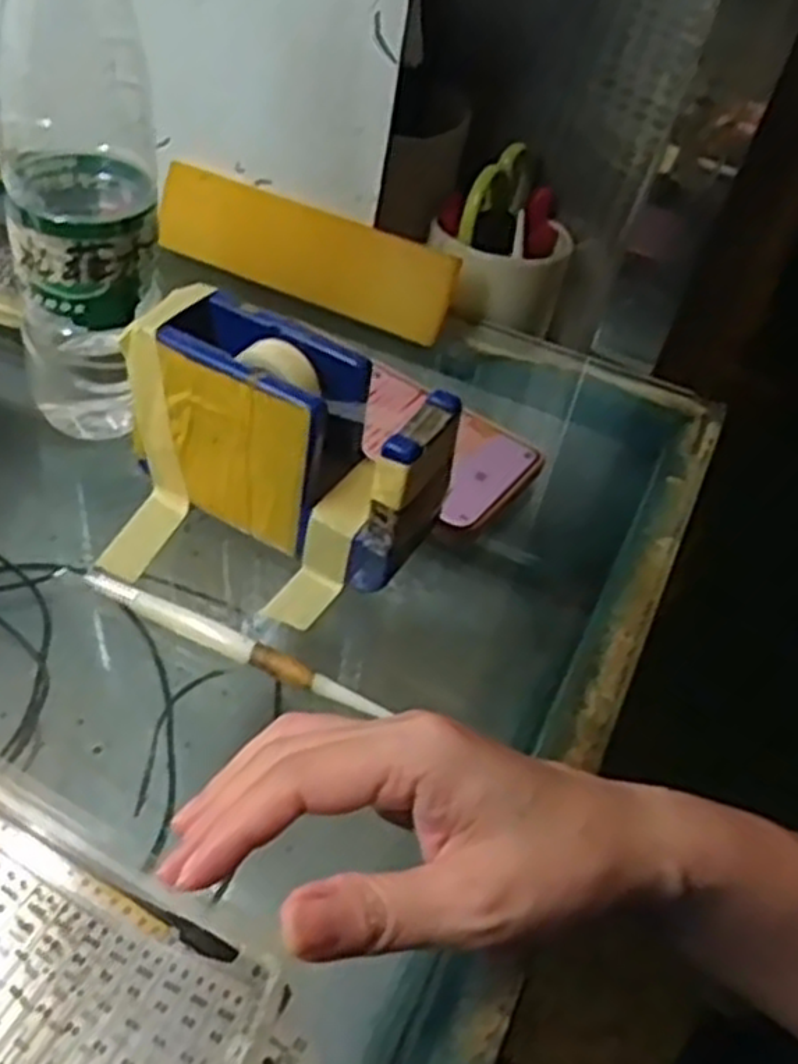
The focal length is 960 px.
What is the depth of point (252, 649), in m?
0.367
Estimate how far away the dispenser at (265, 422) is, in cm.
40.5
